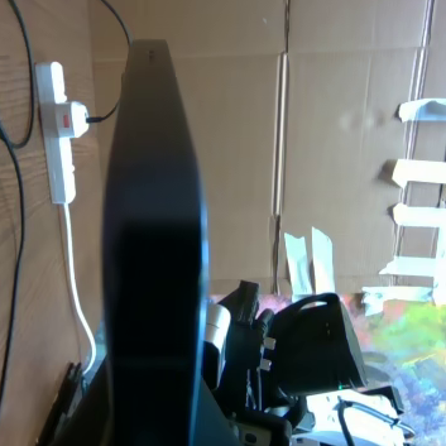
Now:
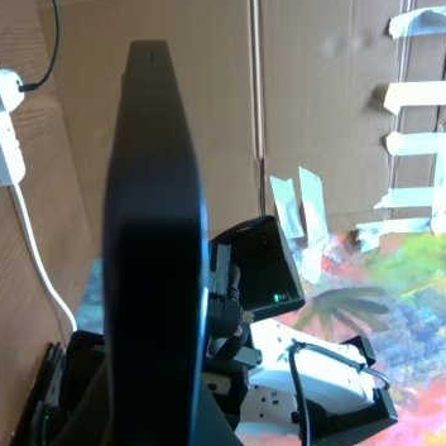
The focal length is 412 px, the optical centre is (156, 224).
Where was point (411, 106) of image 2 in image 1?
[416, 182]
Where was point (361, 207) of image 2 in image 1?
[368, 271]
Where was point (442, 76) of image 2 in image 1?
[445, 158]
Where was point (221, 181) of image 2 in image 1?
[239, 232]
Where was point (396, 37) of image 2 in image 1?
[404, 120]
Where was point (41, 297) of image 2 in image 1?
[69, 316]
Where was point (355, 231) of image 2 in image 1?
[361, 294]
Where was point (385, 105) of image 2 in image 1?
[394, 178]
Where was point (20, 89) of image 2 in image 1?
[87, 120]
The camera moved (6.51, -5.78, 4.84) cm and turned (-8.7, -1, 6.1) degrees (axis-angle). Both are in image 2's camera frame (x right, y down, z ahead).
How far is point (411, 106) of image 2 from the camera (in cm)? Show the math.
Same point in image 1: (416, 182)
Lens distortion: small
With the camera's turn undone = (416, 182) rotated by (8.7, 1, -6.1) degrees = (425, 87)
Shift in y = 87 - 106 = -19 px
Pixels from centre = 87 - 224 = -137 px
Depth = (focal length × move down - pixels from centre × move ahead) / shift = (412 × (-5.78) - (-137) × 4.84) / (-19) = (-2381.36 - (-663.08)) / (-19) = -1718.28 / (-19) = 90.4 cm
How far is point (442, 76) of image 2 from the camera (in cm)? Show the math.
Same point in image 1: (445, 158)
Lens distortion: too large to triangulate
Depth ≈ 88.9 cm
